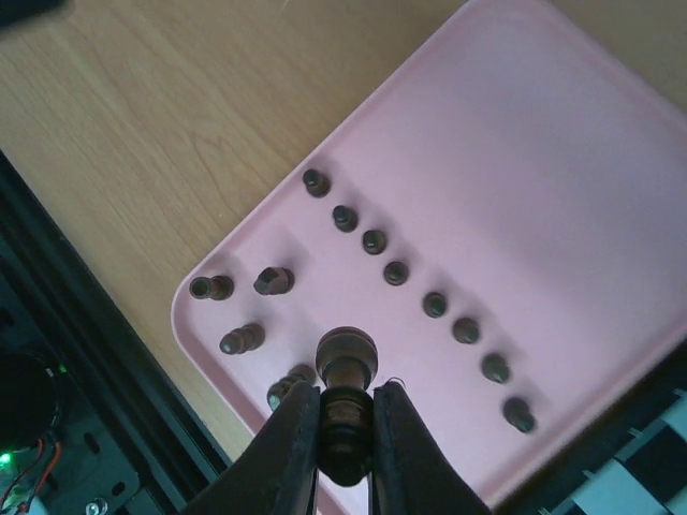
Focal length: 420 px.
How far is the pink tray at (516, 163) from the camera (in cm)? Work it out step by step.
Physical span ~ 22.5 cm
Opposite edges: (331, 133), (601, 412)
Span in the image = sqrt((601 - 331)**2 + (412 - 133)**2) = 388 px
Depth = focal length * physical span / span in the image = 420 * 22.5 / 388 = 24.4 cm
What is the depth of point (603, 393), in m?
0.235
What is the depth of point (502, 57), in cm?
26.0
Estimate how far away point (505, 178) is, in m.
0.255
